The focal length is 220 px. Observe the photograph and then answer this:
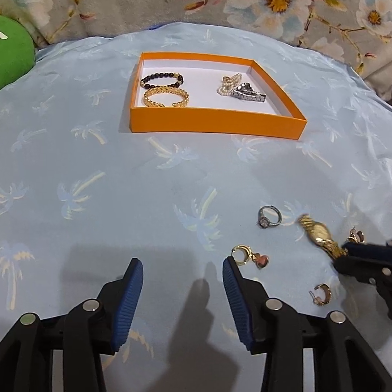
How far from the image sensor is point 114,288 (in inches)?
3.41

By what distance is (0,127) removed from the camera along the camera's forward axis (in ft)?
0.719

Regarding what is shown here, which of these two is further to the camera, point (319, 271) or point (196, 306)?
point (319, 271)

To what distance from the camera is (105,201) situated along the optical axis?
17.1 cm

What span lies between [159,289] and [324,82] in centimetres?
52.7

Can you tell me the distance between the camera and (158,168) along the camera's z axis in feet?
0.656

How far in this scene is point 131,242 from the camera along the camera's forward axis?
0.153 meters

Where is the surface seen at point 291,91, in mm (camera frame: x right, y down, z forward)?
(183, -197, 358)

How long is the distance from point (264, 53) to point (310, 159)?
1.035 feet

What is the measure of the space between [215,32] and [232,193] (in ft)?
1.411

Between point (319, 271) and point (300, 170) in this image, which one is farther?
point (300, 170)

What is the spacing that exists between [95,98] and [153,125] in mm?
128

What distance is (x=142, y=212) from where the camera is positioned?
16.9 cm

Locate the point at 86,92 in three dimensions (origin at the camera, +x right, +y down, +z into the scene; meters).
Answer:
(-0.165, -0.162, 0.285)

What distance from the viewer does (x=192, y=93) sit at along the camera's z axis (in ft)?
0.977

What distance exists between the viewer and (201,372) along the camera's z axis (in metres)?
0.104

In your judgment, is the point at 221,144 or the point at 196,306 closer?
the point at 196,306

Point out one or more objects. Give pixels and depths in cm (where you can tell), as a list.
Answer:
- silver watch [248,92]: 30.6 cm
- pale blue palm-print cloth [109,193]: 17.6 cm
- gold watch [319,233]: 17.2 cm
- gold bracelet [166,97]
- orange tray [218,122]: 23.3 cm
- dark bead bracelet [161,79]
